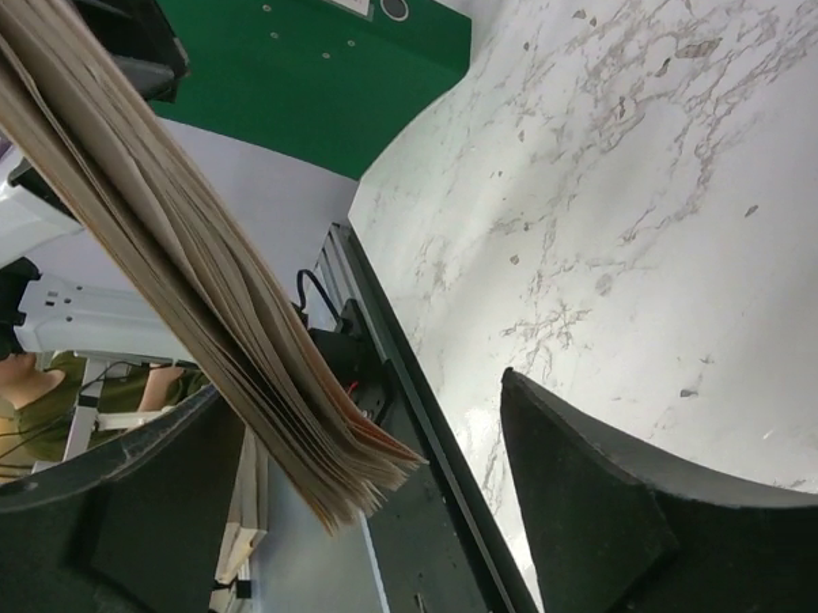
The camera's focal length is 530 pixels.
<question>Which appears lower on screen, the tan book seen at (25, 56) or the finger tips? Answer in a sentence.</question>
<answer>The finger tips are lower in the frame.</answer>
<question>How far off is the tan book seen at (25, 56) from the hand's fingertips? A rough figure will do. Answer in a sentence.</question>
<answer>Measured at the fingertips, my distance to the tan book seen at (25, 56) is 4 inches.</answer>
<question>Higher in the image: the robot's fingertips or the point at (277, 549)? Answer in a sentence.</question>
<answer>The robot's fingertips are higher in the image.</answer>
